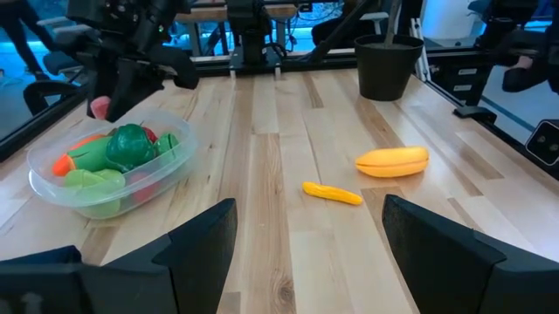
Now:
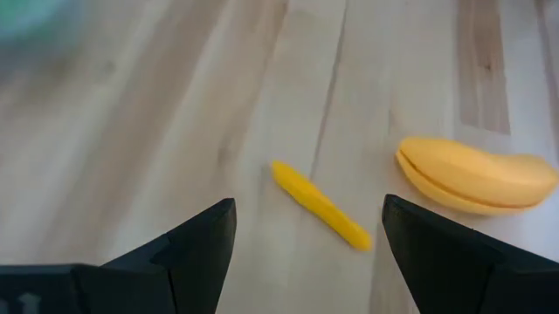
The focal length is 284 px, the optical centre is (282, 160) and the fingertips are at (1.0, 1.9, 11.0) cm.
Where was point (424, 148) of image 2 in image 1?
[366, 156]
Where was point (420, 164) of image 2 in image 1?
[370, 163]
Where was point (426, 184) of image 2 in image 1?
[375, 169]
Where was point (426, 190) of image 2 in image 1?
[378, 173]
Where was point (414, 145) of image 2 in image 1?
[362, 158]
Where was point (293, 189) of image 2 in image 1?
[316, 191]
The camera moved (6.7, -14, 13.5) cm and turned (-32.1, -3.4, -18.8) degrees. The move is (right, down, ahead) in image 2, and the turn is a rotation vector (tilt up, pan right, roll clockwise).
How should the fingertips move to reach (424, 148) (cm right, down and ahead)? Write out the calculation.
Same point in image 1: (366, 156)
Lens distortion: small
Without the rotation = (366, 156) rotated by (32.1, 3.4, 18.8) degrees = (425, 17)
Shift in y = 17 − 148 = -131 px
Pixels from centre = 17 − 160 = -143 px
Depth = (focal length × move down − pixels from centre × move ahead) / shift = (284 × (-14) − (-143) × 13.5) / (-131) = (-3976 − (-1930.5)) / (-131) = -2045.5 / (-131) = 15.6 cm
Right of the camera = (x − centre x) × depth / focal length = (424 − 282) × 15.6 / 284 = 7.8 cm
Down from the camera = (y − centre y) × depth / focal length = (148 − 160) × 15.6 / 284 = -0.7 cm
Offset = (right, down, depth) − fingertips = (7.8, -0.7, 15.6) − (1.0, 1.9, 11.0) = (6.8, -2.6, 4.6) cm
Between the fingers? no
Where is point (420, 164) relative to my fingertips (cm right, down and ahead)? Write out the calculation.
Same point in image 1: (370, 163)
Lens distortion: small
Without the rotation = (370, 163) rotated by (32.1, 3.4, 18.8) degrees = (425, 27)
Shift in y = 27 − 164 = -137 px
Pixels from centre = 27 − 160 = -133 px
Depth = (focal length × move down − pixels from centre × move ahead) / shift = (284 × (-14) − (-133) × 13.5) / (-137) = (-3976 − (-1795.5)) / (-137) = -2180.5 / (-137) = 15.9 cm
Right of the camera = (x − centre x) × depth / focal length = (420 − 282) × 15.9 / 284 = 7.7 cm
Down from the camera = (y − centre y) × depth / focal length = (164 − 160) × 15.9 / 284 = 0.2 cm
Offset = (right, down, depth) − fingertips = (7.7, 0.2, 15.9) − (1.0, 1.9, 11.0) = (6.7, -1.7, 4.9) cm
Between the fingers? no
